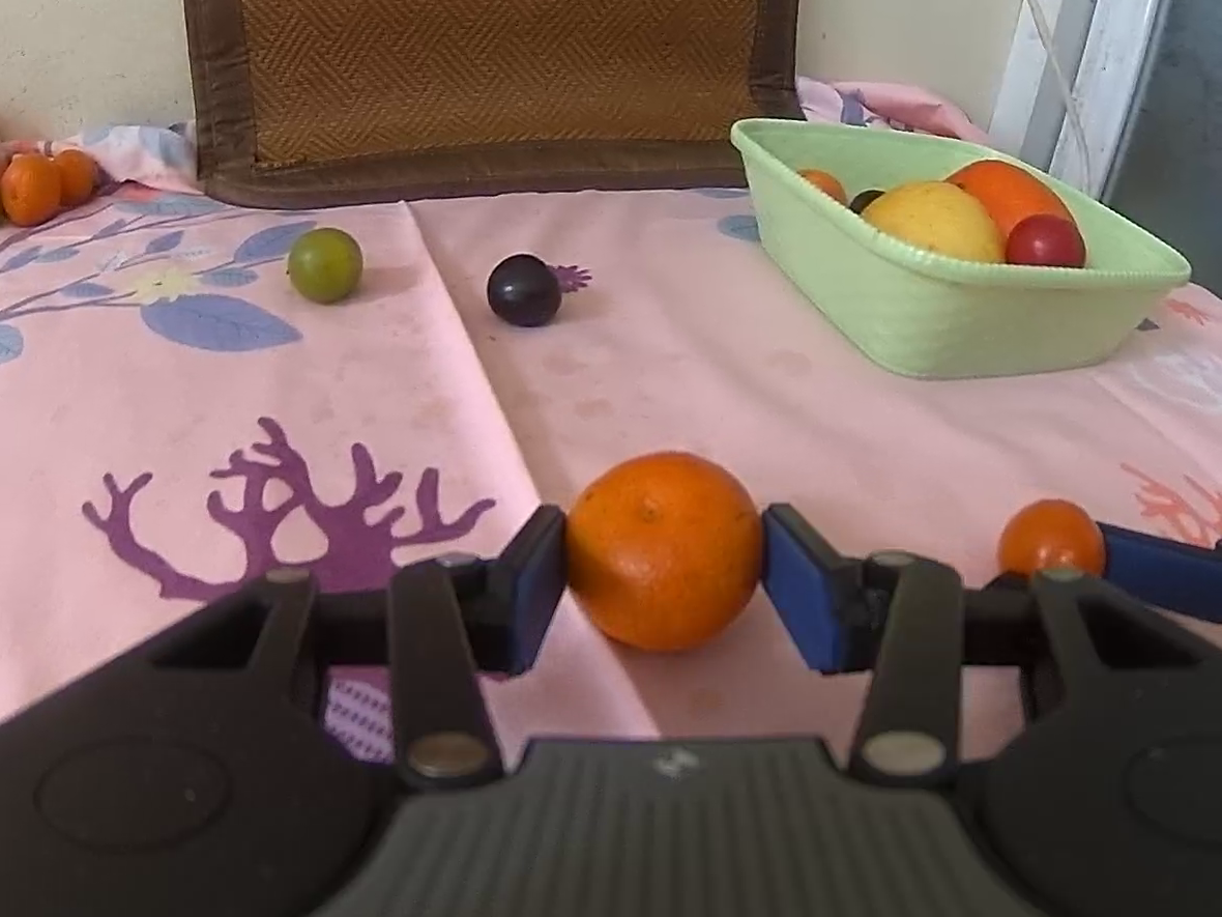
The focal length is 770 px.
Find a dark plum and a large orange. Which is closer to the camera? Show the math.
Dark plum: pixel (523, 290), depth ≈ 25.2 cm
Large orange: pixel (663, 549), depth ≈ 13.1 cm
Depths: 13.1 < 25.2
Answer: large orange
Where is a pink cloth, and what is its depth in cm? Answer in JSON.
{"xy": [761, 399], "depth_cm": 23.9}
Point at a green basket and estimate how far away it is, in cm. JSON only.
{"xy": [948, 306], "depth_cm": 23.6}
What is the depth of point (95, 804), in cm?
4.2
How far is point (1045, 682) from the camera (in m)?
0.07
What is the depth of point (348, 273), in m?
0.25
